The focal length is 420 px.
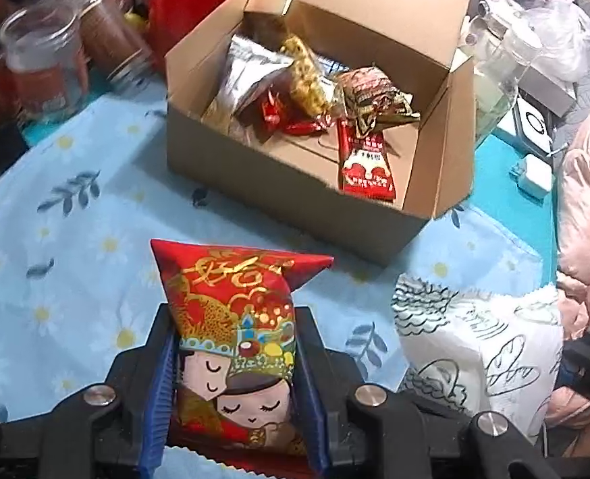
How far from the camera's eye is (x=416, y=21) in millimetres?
434

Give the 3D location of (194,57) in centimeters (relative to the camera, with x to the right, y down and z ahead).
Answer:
(-8.3, -15.7, 32.5)

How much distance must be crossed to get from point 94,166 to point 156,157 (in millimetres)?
62

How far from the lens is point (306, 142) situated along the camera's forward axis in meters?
0.436

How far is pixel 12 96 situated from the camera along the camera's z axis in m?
0.343

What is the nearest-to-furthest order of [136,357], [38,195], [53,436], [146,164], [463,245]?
[53,436] < [136,357] < [38,195] < [146,164] < [463,245]

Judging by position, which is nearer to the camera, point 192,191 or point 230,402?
point 230,402

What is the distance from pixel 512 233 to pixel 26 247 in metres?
0.516

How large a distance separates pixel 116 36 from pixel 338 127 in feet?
0.861

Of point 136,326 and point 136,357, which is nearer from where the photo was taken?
point 136,357

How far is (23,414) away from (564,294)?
58.7 cm

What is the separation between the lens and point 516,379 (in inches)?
5.07

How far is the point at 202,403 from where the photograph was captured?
94 mm

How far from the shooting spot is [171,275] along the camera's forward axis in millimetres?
105

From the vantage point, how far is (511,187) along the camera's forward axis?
0.501 m

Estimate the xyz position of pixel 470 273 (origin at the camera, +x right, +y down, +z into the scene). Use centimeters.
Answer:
(18.6, 3.8, 41.0)

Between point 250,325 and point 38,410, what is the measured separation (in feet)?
0.830

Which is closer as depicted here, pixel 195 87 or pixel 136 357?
pixel 136 357

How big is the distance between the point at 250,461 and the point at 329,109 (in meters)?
0.393

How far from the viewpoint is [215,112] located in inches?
14.65

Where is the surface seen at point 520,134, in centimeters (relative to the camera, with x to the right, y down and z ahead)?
(32.8, -14.0, 51.6)

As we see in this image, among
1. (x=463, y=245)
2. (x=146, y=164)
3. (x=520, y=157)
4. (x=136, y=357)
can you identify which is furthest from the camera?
(x=520, y=157)

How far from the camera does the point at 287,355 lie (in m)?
0.099
